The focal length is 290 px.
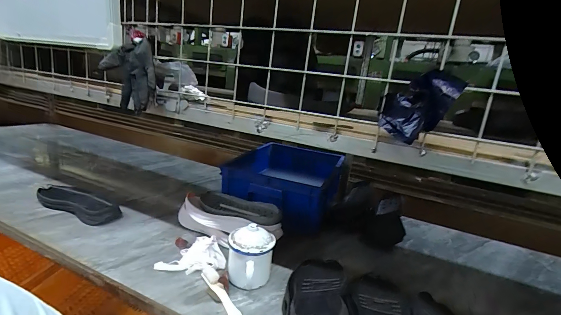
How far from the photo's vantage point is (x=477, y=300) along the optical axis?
0.686 meters

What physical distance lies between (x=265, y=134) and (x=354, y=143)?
0.544ft

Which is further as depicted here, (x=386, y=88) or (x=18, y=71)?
(x=18, y=71)

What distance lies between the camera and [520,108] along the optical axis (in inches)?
26.54

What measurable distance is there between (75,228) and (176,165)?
24.88 inches

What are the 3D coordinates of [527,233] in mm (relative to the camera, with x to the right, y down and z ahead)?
(1245, 382, 1458)

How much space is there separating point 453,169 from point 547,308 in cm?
56.2

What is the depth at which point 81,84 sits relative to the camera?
70.8 centimetres

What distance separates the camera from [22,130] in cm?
158.4

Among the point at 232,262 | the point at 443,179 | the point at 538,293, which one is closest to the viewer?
the point at 232,262

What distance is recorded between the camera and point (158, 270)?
671mm

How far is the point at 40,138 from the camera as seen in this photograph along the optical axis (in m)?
1.545

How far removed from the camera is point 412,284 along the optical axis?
29.35 inches

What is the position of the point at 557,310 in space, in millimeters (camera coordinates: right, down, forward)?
(651, 358, 677)

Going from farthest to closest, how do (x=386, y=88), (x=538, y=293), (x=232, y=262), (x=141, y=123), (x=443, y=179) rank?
(x=141, y=123), (x=443, y=179), (x=538, y=293), (x=232, y=262), (x=386, y=88)

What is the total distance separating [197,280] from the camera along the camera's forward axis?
0.655 m

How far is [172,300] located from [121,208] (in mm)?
444

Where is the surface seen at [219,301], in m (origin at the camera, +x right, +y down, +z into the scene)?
(-0.128, 0.301, 0.603)

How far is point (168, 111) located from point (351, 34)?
1.306ft

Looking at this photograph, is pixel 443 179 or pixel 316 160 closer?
pixel 316 160

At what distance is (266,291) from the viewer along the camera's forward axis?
64.9cm

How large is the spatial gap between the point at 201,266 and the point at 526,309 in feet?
2.513

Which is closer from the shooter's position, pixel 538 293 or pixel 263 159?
pixel 538 293
